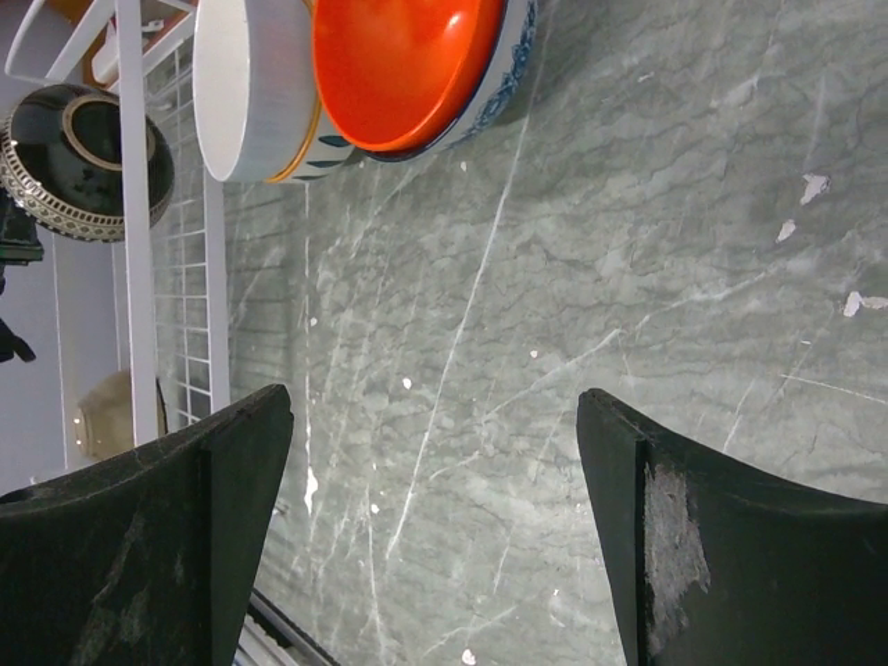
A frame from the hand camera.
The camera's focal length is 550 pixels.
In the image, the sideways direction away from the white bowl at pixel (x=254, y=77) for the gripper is right.
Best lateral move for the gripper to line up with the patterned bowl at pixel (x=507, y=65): right.
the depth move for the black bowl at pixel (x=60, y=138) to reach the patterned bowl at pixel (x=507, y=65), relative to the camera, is closer
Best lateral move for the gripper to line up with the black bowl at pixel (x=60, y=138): left.
